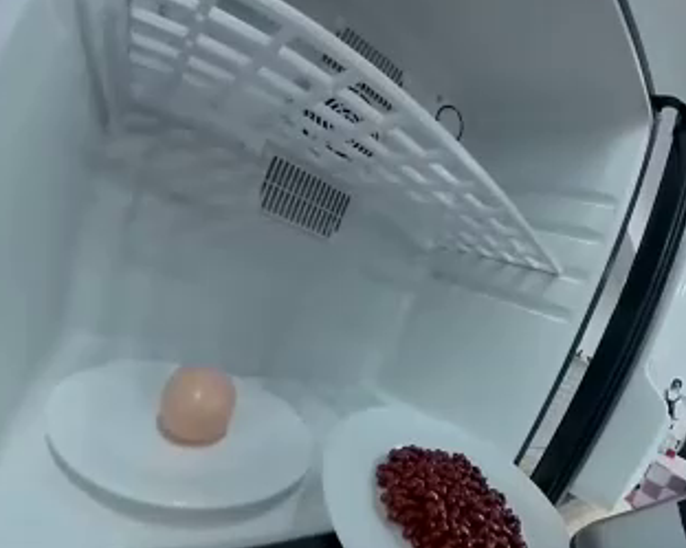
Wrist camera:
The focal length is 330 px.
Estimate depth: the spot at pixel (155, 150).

26.6 centimeters

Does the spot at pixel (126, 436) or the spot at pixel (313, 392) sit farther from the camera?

The spot at pixel (313, 392)

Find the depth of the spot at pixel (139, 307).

27.2 centimeters

